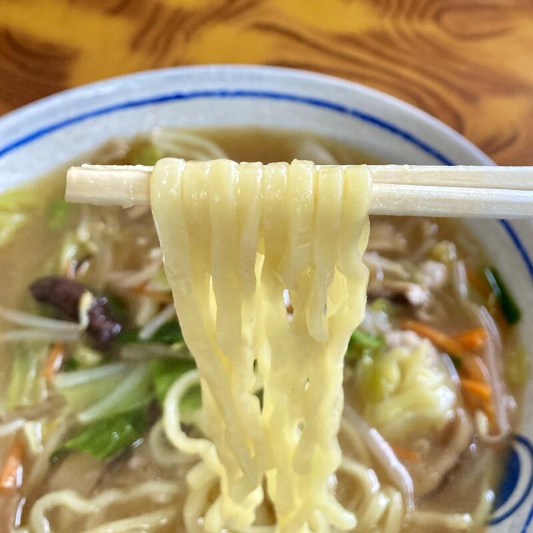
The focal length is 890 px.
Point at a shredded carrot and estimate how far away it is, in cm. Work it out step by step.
Pixel: (436, 337)
Edges: (403, 320), (464, 352)
Size in pixels = √((464 − 403)² + (352 − 320)²) = 69 px
Real size ≈ 2.2 cm
Distance = focal length × real size ÷ size in pixels = 890 × 2.2 ÷ 69 = 28.4 cm
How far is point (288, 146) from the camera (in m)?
0.321
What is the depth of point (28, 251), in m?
0.299
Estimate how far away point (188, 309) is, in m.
0.206
